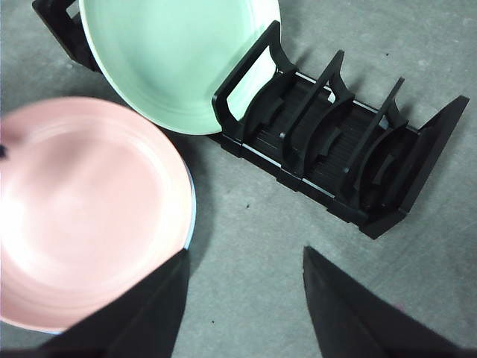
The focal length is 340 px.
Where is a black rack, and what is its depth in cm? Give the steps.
Location: (355, 156)
Edge pixels: (234, 67), (429, 173)
Apparent size = sqrt((429 - 234)^2 + (173 - 67)^2) = 222 px
Physical size ≈ 18.0 cm
Distance = focal length * physical size / apparent size = 340 * 18.0 / 222 = 27.6 cm
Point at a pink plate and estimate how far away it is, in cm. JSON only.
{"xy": [97, 206], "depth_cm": 33.2}
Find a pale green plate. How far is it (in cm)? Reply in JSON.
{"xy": [165, 52], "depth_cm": 30.8}
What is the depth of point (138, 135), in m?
0.331
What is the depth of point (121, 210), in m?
0.330
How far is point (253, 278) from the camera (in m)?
0.304
